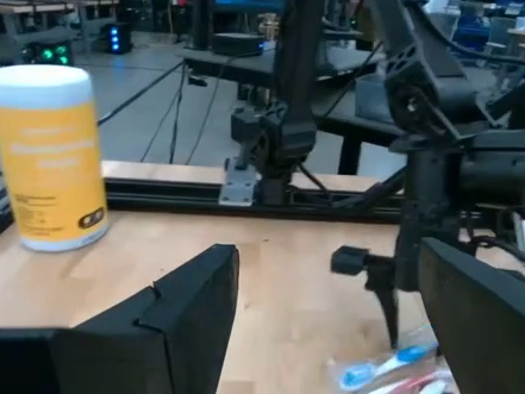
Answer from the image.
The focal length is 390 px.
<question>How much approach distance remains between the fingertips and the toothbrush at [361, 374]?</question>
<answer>Estimated 7.0 inches.</answer>
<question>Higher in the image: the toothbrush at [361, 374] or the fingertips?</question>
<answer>The fingertips are higher in the image.</answer>
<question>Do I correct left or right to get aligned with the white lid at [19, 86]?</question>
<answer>Going by the photo, left.</answer>
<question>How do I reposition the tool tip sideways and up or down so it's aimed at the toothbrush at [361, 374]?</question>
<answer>It needs 2.1 inches to the right and 9.2 inches down.</answer>
